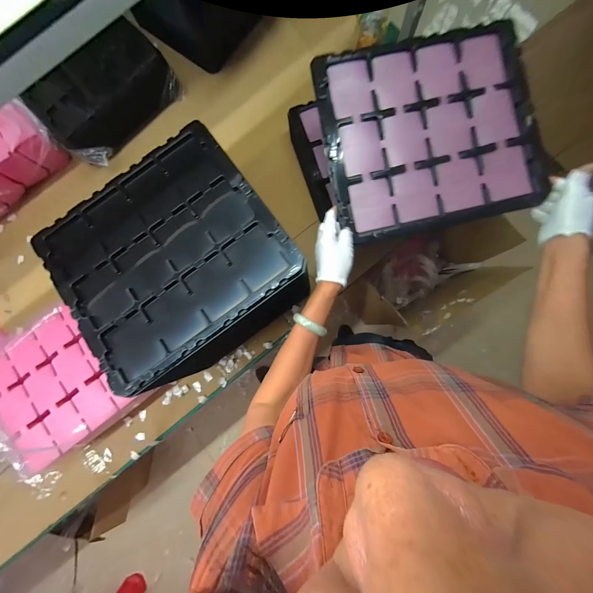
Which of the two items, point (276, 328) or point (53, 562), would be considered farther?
point (53, 562)

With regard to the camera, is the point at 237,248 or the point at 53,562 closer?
the point at 237,248

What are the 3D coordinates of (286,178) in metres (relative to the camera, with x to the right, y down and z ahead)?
(-0.030, -0.340, 0.727)

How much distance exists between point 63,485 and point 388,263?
125.2 cm

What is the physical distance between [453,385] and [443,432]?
6.0 cm

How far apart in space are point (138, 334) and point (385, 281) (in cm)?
84.7

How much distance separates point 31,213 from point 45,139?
0.23m

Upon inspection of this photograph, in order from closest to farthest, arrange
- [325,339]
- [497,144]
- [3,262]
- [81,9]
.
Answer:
1. [81,9]
2. [497,144]
3. [3,262]
4. [325,339]

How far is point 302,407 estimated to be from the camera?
0.896 ft

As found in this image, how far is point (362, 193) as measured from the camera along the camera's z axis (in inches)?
18.88

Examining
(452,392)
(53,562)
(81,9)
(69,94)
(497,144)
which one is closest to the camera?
(452,392)

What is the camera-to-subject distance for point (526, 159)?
0.46m

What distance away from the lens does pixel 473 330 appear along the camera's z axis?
1.41 m

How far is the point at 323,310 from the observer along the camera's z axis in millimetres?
429

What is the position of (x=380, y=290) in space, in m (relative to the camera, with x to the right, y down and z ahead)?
(0.331, -0.023, 0.999)

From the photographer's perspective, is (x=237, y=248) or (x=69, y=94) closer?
(x=237, y=248)

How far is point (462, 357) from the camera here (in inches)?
59.33

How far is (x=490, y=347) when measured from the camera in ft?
4.33

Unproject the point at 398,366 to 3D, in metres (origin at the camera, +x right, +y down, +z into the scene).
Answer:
(0.120, 0.082, 0.300)

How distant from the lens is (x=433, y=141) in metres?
0.47

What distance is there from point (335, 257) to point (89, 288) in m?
0.43

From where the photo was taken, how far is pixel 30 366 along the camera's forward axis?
62.5 centimetres

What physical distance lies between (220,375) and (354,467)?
56.4 cm
